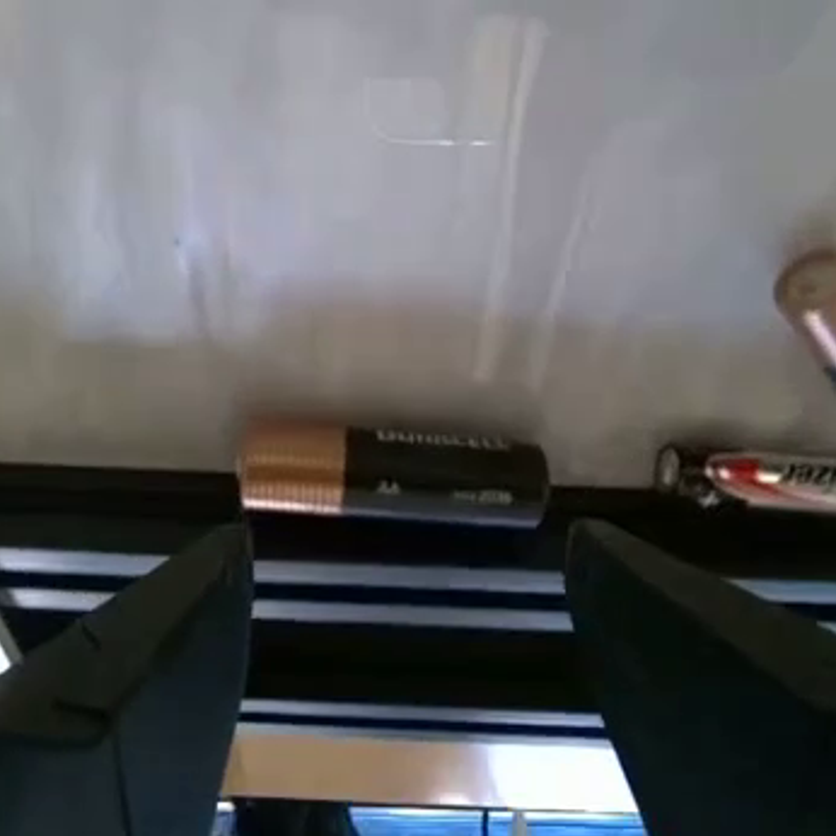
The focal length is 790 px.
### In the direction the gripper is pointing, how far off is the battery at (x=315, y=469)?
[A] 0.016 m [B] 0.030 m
A

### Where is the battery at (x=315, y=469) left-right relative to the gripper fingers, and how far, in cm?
1.4 cm left

